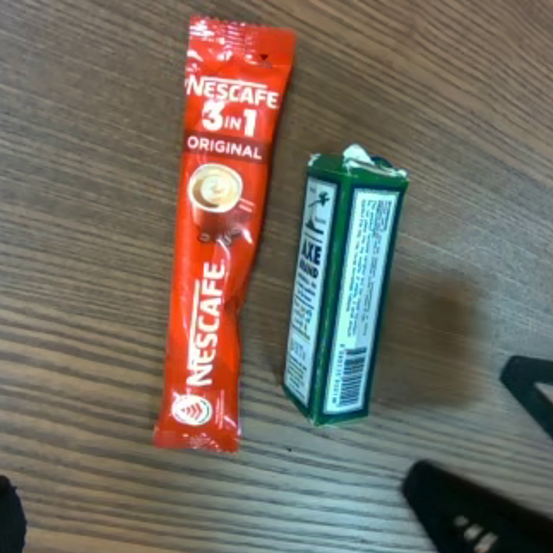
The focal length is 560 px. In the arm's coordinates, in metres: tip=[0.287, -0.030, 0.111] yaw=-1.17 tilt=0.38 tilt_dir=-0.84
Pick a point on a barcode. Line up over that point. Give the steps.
Barcode: pixel (355, 356)
Spot straight below the gripper: (184, 301)
Offset right in the image ~ 0.057 m
Offset up in the image ~ -0.021 m
Image right, in the arm's axes = (cos(yaw), sin(yaw)) = (cos(-1.17), sin(-1.17)) = (0.390, -0.921)
Image up, in the arm's axes = (-sin(yaw), cos(yaw)) = (0.921, 0.390)
Move = offset right * image right + offset up * image up = 0.057 * (0.390, -0.921) + (-0.021) * (0.921, 0.390) = (0.003, -0.061) m
Goal = tip + move = (0.287, -0.030) + (0.003, -0.061) = (0.290, -0.091) m
Distance to move = sqrt(0.003**2 + (-0.061)**2) = 0.061 m
Lined up before the move (within 0.02 m)? 0.061 >= 0.02, so no
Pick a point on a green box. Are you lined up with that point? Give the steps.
Green box: pixel (355, 194)
Spot straight below the gripper: (184, 301)
Offset right in the image ~ 0.054 m
Offset up in the image ~ 0.039 m
Image right, in the arm's axes = (cos(yaw), sin(yaw)) = (cos(-1.17), sin(-1.17)) = (0.390, -0.921)
Image up, in the arm's axes = (-sin(yaw), cos(yaw)) = (0.921, 0.390)
Move = offset right * image right + offset up * image up = 0.054 * (0.390, -0.921) + 0.039 * (0.921, 0.390) = (0.057, -0.035) m
Goal = tip + move = (0.287, -0.030) + (0.057, -0.035) = (0.344, -0.065) m
Distance to move = sqrt(0.057**2 + (-0.035)**2) = 0.067 m
Lined up (within 0.02 m)? 0.067 >= 0.02, so no
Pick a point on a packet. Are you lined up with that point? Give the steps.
Packet: pixel (240, 52)
Spot straight below the gripper: (184, 301)
Offset right in the image ~ 0.023 m
Offset up in the image ~ 0.083 m
Image right, in the arm's axes = (cos(yaw), sin(yaw)) = (cos(-1.17), sin(-1.17)) = (0.390, -0.921)
Image up, in the arm's axes = (-sin(yaw), cos(yaw)) = (0.921, 0.390)
Move = offset right * image right + offset up * image up = 0.023 * (0.390, -0.921) + 0.083 * (0.921, 0.390) = (0.085, 0.011) m
Goal = tip + move = (0.287, -0.030) + (0.085, 0.011) = (0.372, -0.019) m
Distance to move = sqrt(0.085**2 + 0.011**2) = 0.086 m
Lined up (within 0.02 m)? 0.086 >= 0.02, so no
